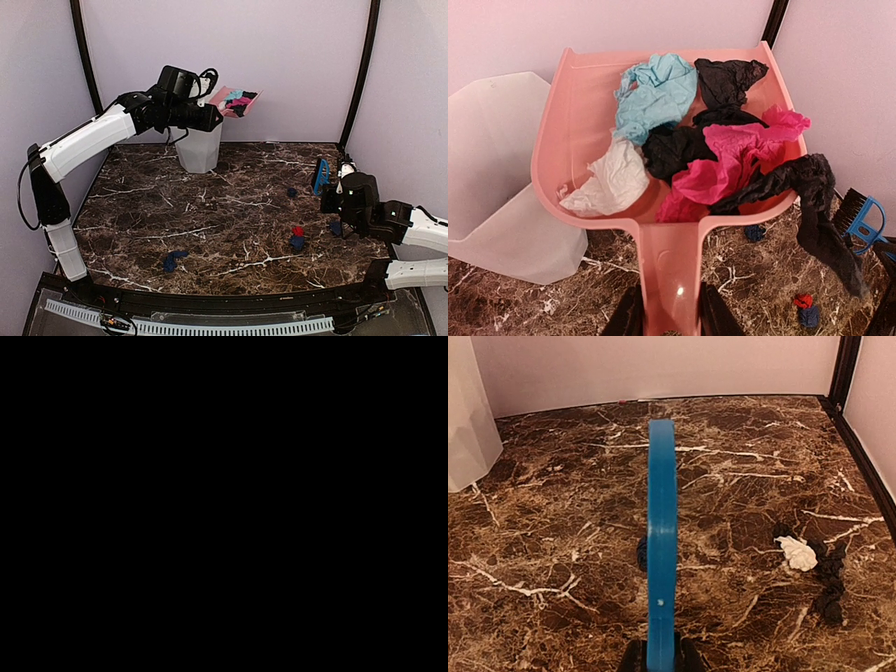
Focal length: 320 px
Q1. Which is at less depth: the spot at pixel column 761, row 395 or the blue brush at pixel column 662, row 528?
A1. the blue brush at pixel column 662, row 528

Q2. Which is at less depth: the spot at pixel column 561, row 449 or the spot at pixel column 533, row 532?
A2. the spot at pixel column 533, row 532

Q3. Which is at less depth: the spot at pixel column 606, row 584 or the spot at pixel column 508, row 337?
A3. the spot at pixel column 606, row 584

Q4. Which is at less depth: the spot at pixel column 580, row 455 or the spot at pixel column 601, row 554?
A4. the spot at pixel column 601, row 554

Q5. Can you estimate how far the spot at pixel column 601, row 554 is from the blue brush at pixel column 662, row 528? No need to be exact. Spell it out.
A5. twenty-eight centimetres

